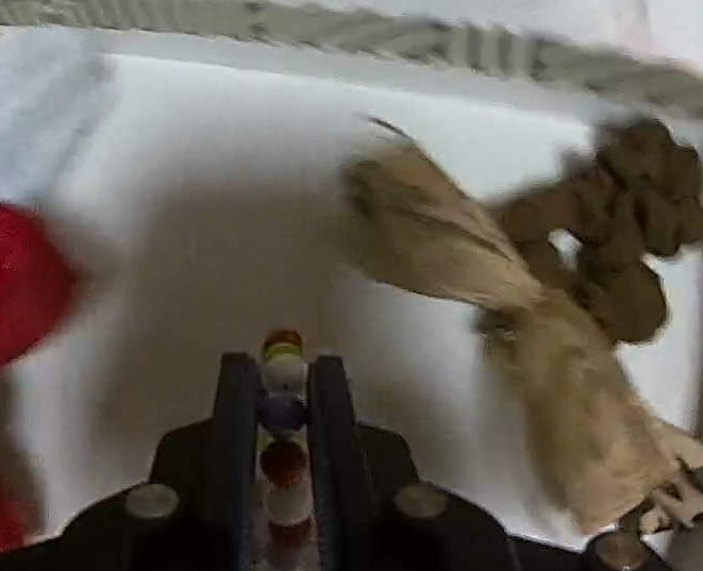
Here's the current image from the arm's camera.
Which one is closer to the lens, the point at (442, 132) or the point at (645, 126), in this image? Answer in a sentence. Answer: The point at (645, 126) sits closer.
Compared with the point at (549, 477), is the point at (346, 469) closer to the camera? Answer: yep
What's nearer the camera in this picture, the point at (433, 257) or the point at (154, 55)? Tell me briefly. Answer: Should be the point at (433, 257).
Give me the range from the camera to the point at (405, 391). Use m. Tell me briefly. Answer: Looks like 0.183m.
Find the distance between the point at (645, 126) and the point at (405, 391). Use m. Tell me briefly. Answer: Roughly 0.108m.
